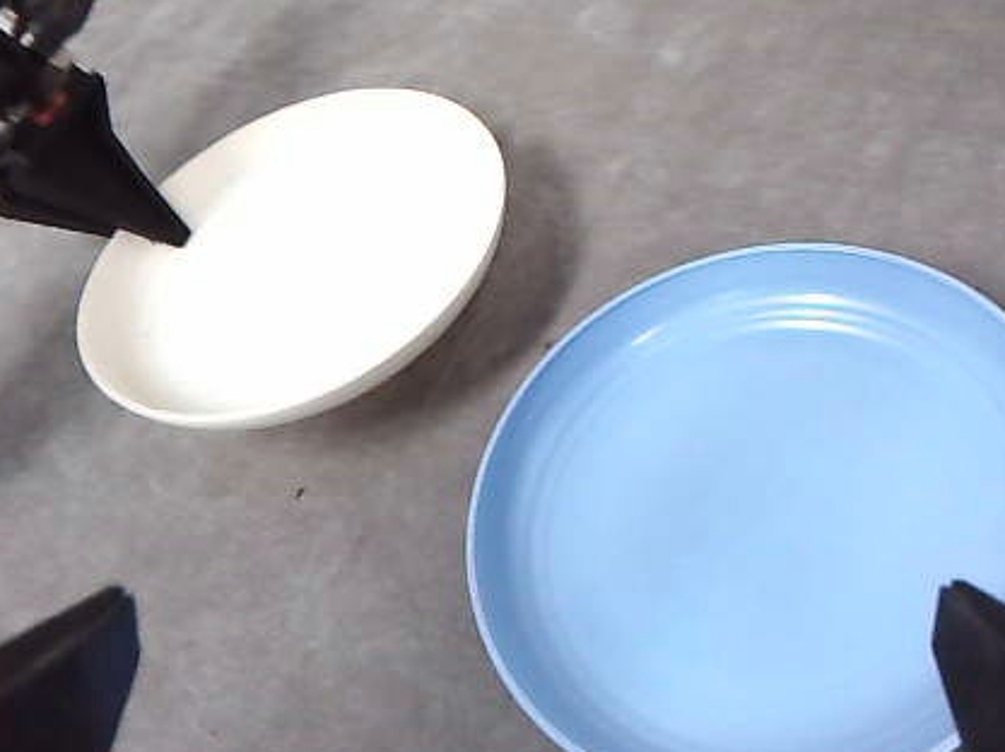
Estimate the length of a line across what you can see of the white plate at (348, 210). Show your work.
Real size ≈ 19.3 cm
Edge pixels: (86, 367), (500, 160)
Size in pixels = √((500 - 86)² + (367 - 160)²) = 463 px
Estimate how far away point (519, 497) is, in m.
0.393
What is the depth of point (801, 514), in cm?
36.0
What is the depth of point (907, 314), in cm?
37.4
